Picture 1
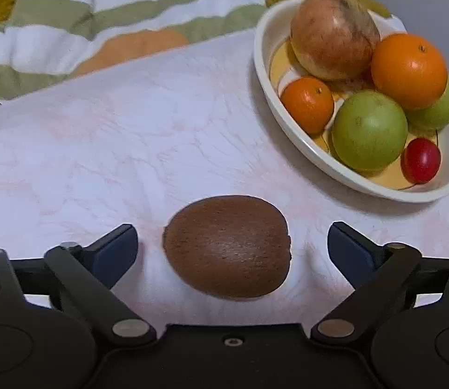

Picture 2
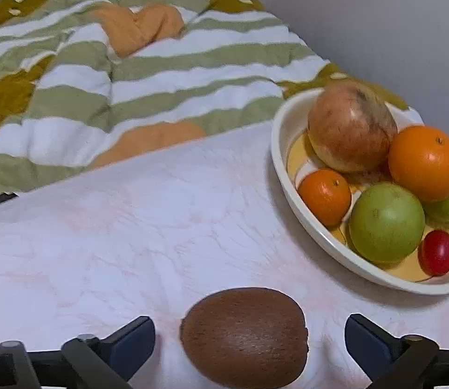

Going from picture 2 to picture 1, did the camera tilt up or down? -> down
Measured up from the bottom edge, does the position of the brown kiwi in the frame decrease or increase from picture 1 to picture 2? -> decrease
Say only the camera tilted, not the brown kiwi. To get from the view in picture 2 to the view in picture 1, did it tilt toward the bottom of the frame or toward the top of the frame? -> toward the bottom of the frame
